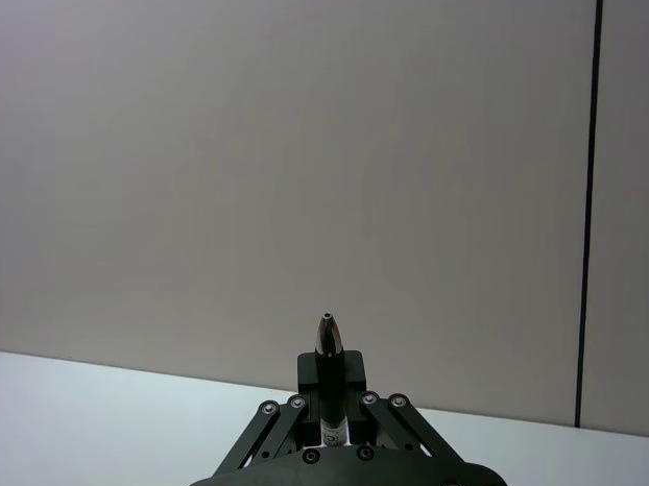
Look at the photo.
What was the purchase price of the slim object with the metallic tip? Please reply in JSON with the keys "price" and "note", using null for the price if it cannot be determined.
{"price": null, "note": "The price cannot be determined from the photo."}
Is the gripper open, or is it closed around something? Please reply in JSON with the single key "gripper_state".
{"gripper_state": "closed around something"}
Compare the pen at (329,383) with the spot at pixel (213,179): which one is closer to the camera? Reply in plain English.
Of the pen at (329,383) and the spot at pixel (213,179), the lower depth value goes to the pen at (329,383).
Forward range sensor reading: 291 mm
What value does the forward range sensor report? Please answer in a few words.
291 mm
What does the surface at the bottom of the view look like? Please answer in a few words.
A plain, pale white surface.
